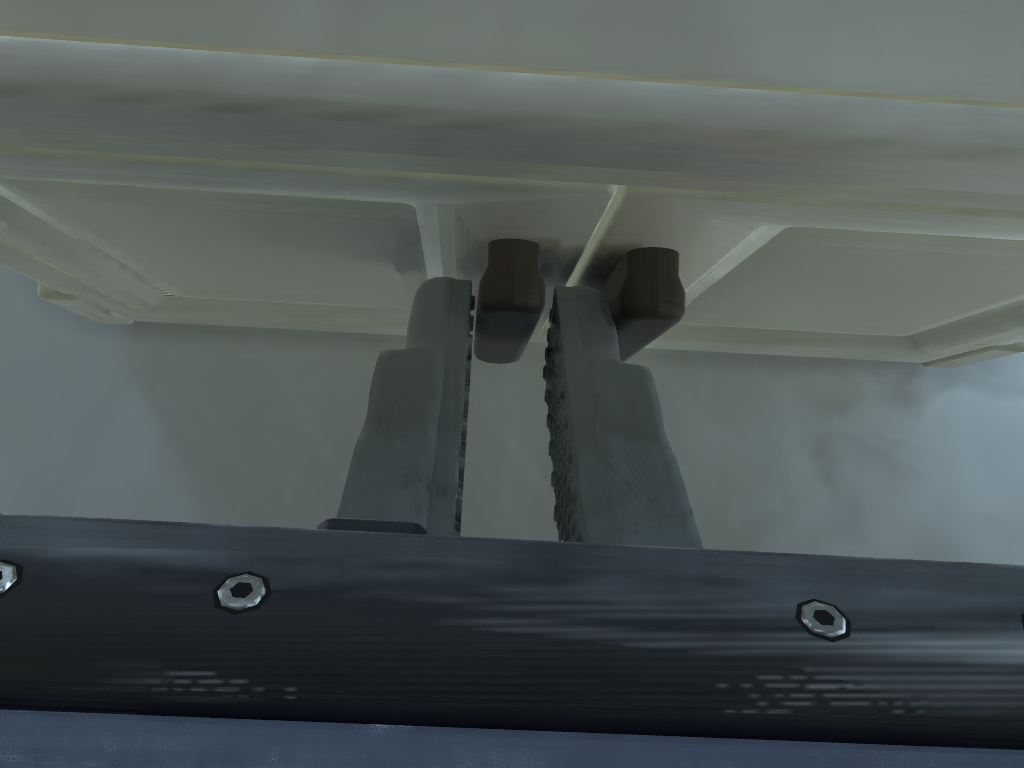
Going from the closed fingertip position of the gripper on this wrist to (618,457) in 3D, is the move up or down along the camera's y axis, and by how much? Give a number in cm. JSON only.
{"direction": "down", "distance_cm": 2.1}

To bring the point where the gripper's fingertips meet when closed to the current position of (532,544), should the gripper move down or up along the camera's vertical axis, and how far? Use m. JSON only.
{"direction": "down", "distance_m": 0.027}

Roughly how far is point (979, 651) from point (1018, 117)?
62 mm

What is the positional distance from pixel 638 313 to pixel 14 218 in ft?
0.359

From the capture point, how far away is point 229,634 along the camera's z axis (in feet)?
0.217

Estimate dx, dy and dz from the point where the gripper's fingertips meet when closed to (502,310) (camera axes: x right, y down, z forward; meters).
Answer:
(-0.001, -0.001, -0.025)

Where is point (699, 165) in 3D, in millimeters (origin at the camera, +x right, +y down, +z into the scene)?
(23, -27, 101)

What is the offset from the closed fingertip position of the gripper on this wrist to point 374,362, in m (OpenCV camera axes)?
(-0.041, 0.005, 0.084)

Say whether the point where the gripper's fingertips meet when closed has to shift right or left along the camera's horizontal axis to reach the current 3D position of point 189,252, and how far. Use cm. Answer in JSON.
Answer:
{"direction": "left", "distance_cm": 6.3}

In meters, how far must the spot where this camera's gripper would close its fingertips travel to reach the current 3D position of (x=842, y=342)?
0.108

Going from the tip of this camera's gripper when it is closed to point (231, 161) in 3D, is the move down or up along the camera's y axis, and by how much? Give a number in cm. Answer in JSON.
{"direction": "up", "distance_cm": 1.9}

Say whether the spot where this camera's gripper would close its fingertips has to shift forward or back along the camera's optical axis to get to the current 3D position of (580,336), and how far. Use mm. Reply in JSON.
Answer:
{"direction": "back", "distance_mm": 22}

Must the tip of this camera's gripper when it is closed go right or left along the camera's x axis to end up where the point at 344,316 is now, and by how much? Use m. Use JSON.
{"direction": "left", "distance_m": 0.043}

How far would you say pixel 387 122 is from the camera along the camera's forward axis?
9.3 centimetres

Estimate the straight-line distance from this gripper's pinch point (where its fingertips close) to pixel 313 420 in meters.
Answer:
0.102

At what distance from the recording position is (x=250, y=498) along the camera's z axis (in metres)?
0.240

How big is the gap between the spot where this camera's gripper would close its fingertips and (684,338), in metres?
0.077

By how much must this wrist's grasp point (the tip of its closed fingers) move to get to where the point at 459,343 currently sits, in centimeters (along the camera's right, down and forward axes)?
(-0.8, 0.5, -2.8)

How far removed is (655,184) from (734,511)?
157 mm

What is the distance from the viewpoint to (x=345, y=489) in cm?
10.2
